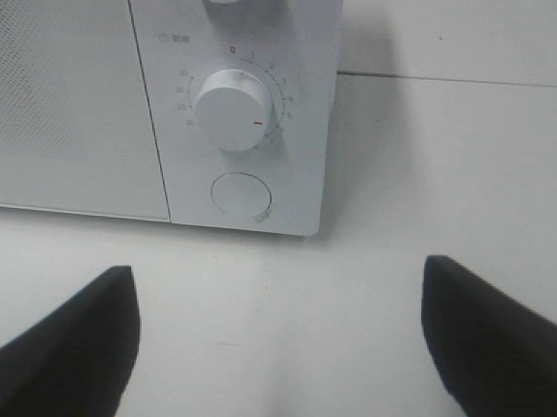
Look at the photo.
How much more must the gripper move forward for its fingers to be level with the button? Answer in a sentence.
Counting only the direction the gripper points, the button is ahead of the jaw tips by 15.1 centimetres.
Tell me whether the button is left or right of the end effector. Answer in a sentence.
To grasp the button, the jaws have to slide left.
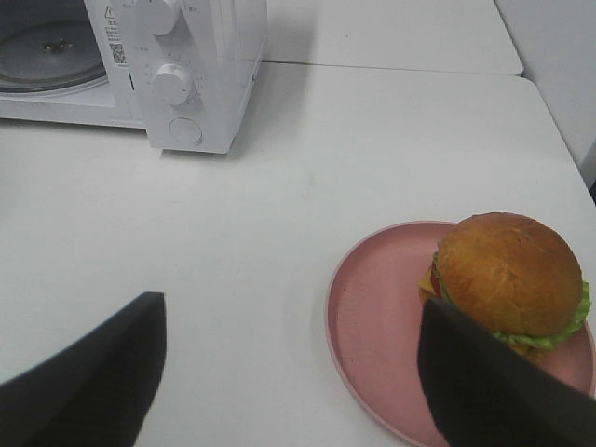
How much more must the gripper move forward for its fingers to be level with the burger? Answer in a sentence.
Counting only the direction the gripper points, the burger is ahead of the jaw tips by 15.4 centimetres.
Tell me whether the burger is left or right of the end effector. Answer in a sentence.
To grasp the burger, the jaws have to slide right.
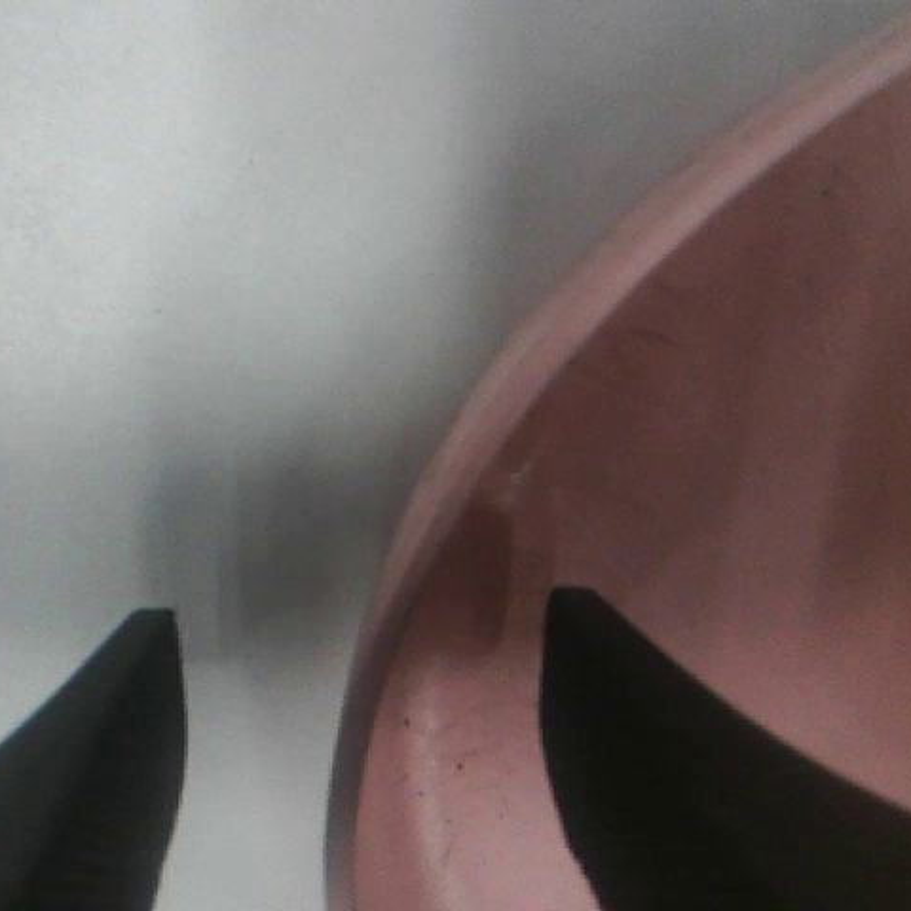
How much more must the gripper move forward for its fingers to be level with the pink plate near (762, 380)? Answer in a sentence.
Counting only the direction the gripper points, the pink plate near (762, 380) is ahead of the jaw tips by 1.1 centimetres.
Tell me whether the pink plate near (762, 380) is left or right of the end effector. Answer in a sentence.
To grasp the pink plate near (762, 380), the jaws have to slide right.
